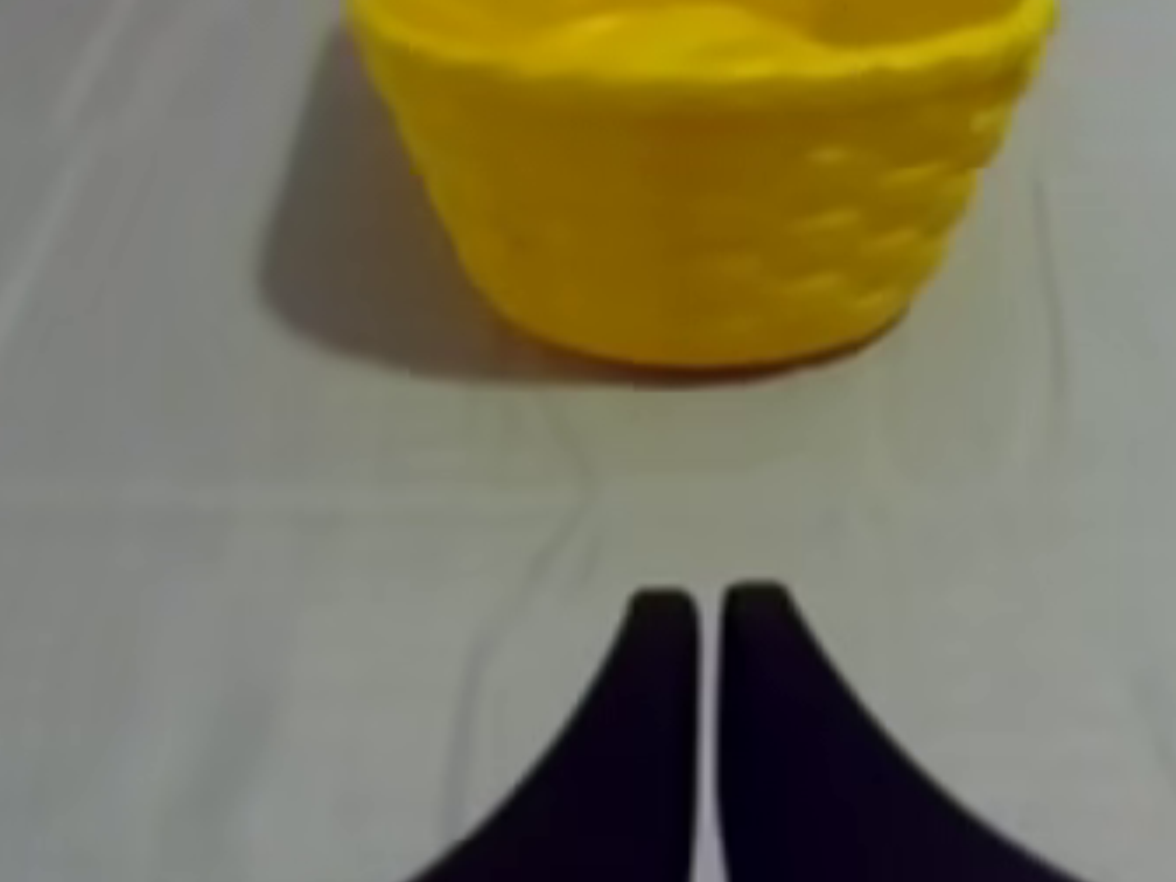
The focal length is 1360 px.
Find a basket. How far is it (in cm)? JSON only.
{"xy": [708, 246], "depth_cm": 35.2}
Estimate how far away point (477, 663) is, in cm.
32.4
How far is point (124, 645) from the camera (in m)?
0.321
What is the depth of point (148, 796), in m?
0.290
